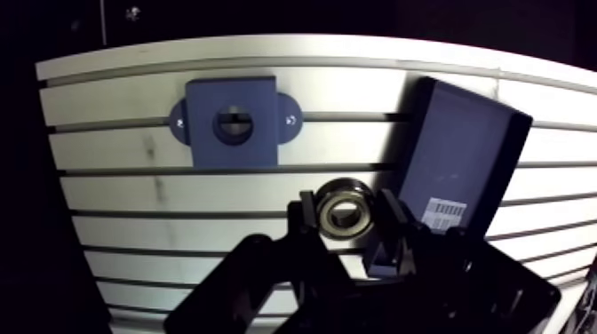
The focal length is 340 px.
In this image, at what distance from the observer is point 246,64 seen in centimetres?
28.6

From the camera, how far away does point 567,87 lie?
0.294 metres

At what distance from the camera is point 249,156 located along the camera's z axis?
0.950 ft

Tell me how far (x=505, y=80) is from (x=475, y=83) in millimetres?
39

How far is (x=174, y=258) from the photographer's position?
363mm

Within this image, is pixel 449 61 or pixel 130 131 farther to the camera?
pixel 130 131

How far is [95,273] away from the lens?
1.222 feet

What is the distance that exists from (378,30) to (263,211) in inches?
8.18

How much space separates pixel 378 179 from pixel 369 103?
0.256ft

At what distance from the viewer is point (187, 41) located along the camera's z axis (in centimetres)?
27.2

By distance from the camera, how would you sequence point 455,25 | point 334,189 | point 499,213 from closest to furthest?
point 334,189, point 455,25, point 499,213

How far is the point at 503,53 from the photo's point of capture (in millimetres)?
277

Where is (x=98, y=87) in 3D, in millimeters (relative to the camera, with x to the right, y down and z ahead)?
(-179, -79, 284)

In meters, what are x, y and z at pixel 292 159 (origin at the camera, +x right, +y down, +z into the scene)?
(0.007, -0.010, 0.319)

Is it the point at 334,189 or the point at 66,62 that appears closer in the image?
the point at 334,189

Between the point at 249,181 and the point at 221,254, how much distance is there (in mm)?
96

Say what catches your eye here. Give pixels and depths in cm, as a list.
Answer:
- blue housing (233,121): 28.8 cm
- bearing (345,210): 18.6 cm

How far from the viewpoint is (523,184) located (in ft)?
1.106
